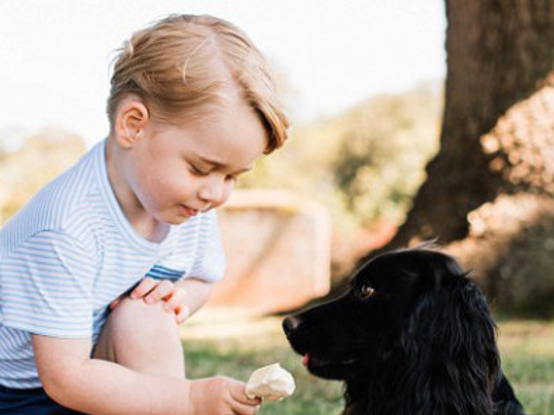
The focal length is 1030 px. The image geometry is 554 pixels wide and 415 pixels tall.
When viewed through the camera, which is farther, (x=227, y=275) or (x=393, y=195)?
(x=393, y=195)

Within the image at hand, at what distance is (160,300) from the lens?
2.69m

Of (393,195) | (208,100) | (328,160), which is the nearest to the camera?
(208,100)

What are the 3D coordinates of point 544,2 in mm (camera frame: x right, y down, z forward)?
(1720, -1319, 6709)

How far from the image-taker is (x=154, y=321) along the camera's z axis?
2592mm

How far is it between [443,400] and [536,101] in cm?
449

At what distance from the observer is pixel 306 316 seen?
2628 millimetres

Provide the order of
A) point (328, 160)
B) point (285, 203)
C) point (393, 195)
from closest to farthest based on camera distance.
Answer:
point (285, 203) → point (393, 195) → point (328, 160)

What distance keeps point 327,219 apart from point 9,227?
1274 cm

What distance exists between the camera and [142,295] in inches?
105

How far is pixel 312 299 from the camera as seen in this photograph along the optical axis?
7736 millimetres

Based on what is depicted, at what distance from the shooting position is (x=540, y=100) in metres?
6.55

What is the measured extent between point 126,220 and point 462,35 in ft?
16.2

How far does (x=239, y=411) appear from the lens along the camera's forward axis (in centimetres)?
219

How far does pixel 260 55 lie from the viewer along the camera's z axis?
2.50m

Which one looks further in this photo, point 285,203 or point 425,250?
point 285,203

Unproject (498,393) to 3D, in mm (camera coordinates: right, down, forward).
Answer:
(556, 467, 2600)

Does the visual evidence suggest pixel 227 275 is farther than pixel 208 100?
Yes

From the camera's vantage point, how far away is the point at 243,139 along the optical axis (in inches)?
93.9

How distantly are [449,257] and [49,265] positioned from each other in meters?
1.01

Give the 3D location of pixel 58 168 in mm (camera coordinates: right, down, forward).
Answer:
(-4939, -868, 23258)

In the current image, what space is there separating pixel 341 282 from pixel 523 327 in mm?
1300

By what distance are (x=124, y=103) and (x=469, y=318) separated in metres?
0.97
